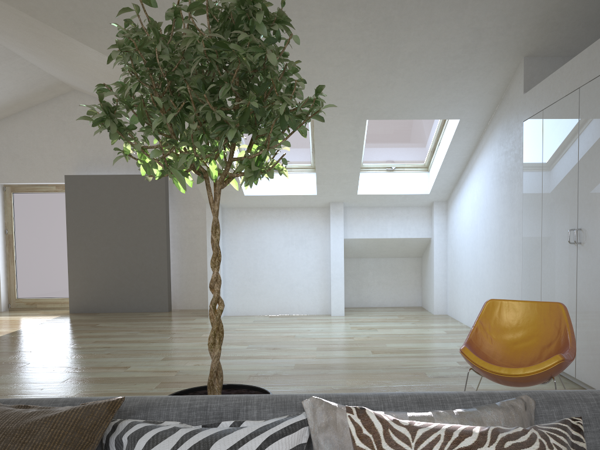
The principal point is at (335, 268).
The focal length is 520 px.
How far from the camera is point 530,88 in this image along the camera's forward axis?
4921mm

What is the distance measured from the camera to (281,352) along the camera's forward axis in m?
5.32

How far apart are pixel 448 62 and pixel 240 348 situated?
11.6ft

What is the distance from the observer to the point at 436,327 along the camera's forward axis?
6.78 m

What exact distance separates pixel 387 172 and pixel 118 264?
458cm

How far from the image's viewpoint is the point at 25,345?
582 cm

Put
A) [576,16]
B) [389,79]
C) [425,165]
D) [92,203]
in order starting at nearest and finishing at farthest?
[576,16], [389,79], [425,165], [92,203]

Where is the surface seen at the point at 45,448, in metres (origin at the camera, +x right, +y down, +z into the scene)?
(-0.69, 0.43, 1.24)

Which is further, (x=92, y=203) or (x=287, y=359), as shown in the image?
(x=92, y=203)

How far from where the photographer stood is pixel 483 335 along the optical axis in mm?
3496

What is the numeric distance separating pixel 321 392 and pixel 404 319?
3729mm

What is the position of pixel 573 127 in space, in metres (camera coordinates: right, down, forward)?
(1.80, -1.06, 3.94)

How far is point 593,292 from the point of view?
368 cm

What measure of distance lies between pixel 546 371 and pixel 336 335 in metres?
3.55

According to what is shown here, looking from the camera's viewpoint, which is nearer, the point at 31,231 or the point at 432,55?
the point at 432,55

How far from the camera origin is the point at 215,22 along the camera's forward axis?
1.69m

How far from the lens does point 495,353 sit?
343cm

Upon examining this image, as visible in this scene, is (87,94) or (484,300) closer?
(484,300)

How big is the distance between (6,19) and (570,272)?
5.50 metres

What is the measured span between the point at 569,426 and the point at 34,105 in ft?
31.9

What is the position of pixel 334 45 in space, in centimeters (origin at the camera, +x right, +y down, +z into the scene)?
(-1, -202, 472)

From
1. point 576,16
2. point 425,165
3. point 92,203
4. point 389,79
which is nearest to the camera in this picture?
point 576,16

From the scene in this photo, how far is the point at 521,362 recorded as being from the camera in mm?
3355
